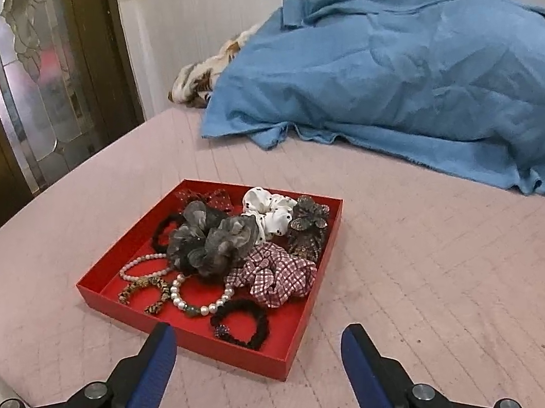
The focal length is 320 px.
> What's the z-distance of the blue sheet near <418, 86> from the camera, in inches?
18.9in
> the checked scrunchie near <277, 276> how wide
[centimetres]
6.9cm
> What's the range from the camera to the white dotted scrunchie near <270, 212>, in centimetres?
36.5cm
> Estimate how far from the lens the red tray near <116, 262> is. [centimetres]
35.3cm
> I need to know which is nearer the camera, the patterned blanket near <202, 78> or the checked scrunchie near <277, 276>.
the checked scrunchie
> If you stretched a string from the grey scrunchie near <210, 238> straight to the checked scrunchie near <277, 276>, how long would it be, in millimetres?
73mm
